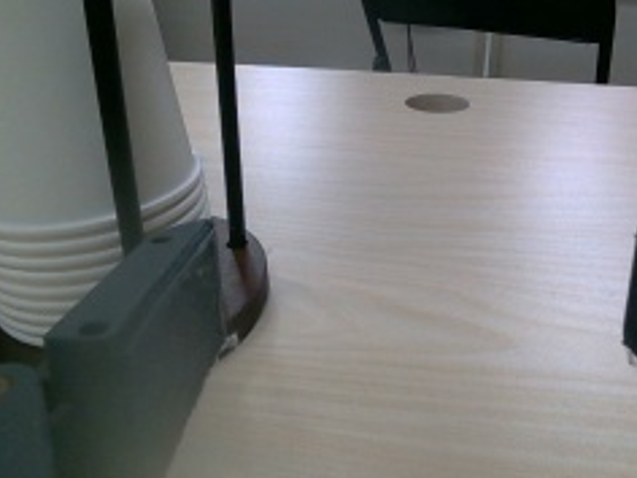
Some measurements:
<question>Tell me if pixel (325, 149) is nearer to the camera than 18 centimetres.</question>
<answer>No.</answer>
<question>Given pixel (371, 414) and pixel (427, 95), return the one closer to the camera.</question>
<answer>Pixel (371, 414).</answer>
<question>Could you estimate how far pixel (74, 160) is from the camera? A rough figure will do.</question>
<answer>17 centimetres.</answer>
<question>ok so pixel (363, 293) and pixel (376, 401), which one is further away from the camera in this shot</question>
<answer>Pixel (363, 293).</answer>
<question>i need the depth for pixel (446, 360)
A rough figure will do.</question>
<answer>19 centimetres.</answer>
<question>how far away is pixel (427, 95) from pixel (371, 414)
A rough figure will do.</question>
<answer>34 centimetres.</answer>
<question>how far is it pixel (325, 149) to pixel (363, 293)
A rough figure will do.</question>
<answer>15 centimetres.</answer>
